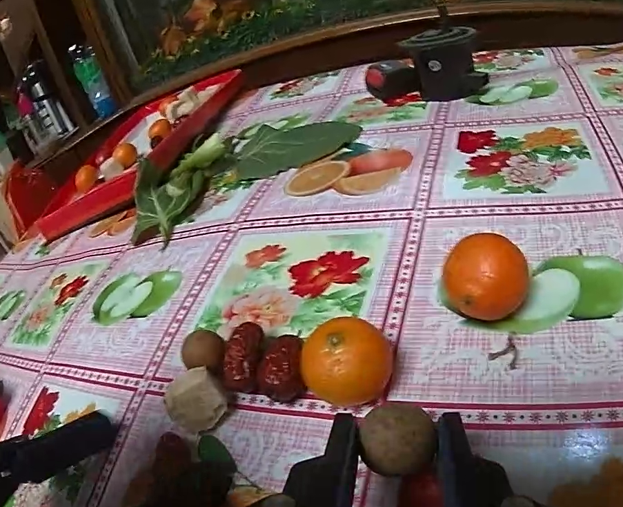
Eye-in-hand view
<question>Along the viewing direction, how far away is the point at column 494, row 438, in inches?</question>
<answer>Around 4.8 inches</answer>
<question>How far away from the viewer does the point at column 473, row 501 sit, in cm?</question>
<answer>Around 6.8 centimeters</answer>
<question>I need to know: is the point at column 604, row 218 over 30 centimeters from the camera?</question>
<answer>No</answer>
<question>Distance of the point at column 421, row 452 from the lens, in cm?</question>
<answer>Around 10.0 centimeters</answer>
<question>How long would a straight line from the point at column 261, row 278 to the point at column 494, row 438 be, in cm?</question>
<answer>Around 14.9 centimeters</answer>
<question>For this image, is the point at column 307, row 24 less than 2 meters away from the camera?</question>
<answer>Yes</answer>
